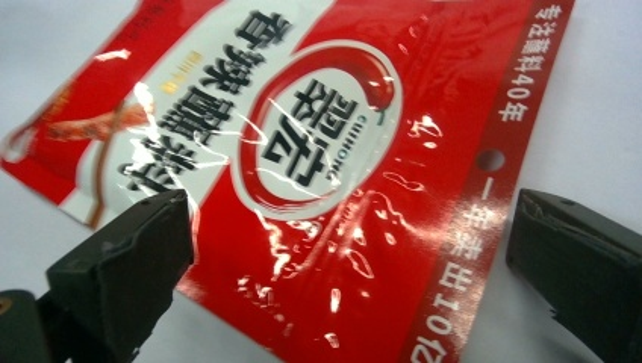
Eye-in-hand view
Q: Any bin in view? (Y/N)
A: N
